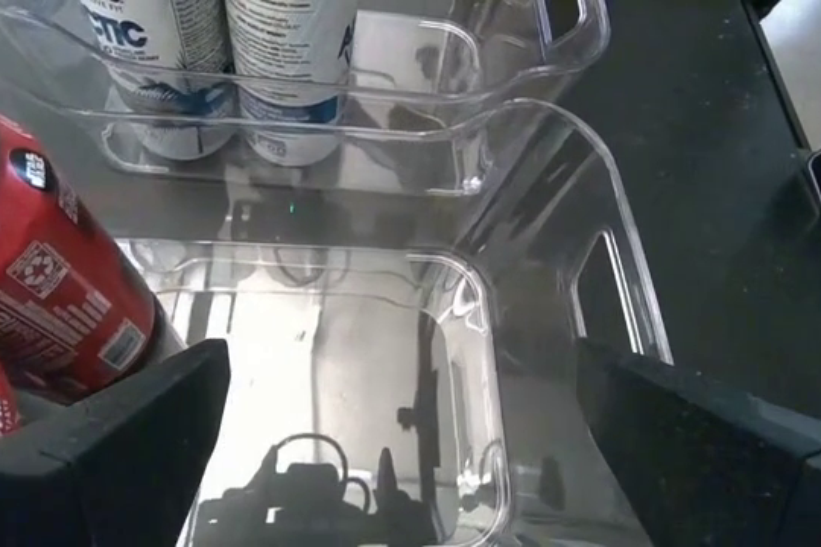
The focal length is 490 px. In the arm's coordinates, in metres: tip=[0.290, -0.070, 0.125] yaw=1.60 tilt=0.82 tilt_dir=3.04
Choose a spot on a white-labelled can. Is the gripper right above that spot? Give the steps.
White-labelled can: pixel (291, 35)
Spot straight below the gripper: (347, 447)
Offset right in the picture ≈ -0.034 m
Offset up in the picture ≈ 0.144 m
Picture right, in the arm's axes = (cos(yaw), sin(yaw)) = (cos(1.60), sin(1.60)) = (-0.029, 1.000)
Picture up, in the arm's axes = (-sin(yaw), cos(yaw)) = (-1.000, -0.029)
Move = offset right * picture right + offset up * picture up = -0.034 * (-0.029, 1.000) + 0.144 * (-1.000, -0.029) = (-0.143, -0.038) m
Goal = tip + move = (0.290, -0.070) + (-0.143, -0.038) = (0.147, -0.108) m
Length of the move = sqrt((-0.143)^2 + (-0.038)^2) = 0.148 m
Lined up (within 0.02 m)? 0.148 >= 0.02, so no
